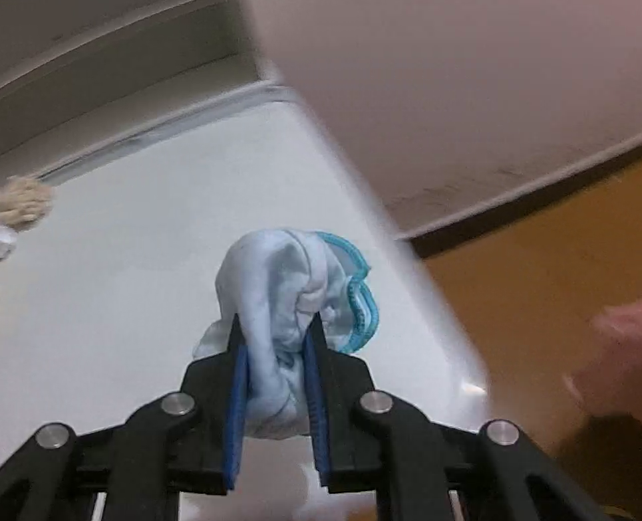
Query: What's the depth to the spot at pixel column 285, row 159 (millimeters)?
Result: 328 millimetres
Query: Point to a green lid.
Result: This image doesn't seem to have a green lid in it.
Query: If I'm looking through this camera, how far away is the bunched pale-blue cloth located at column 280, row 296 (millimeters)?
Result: 111 millimetres
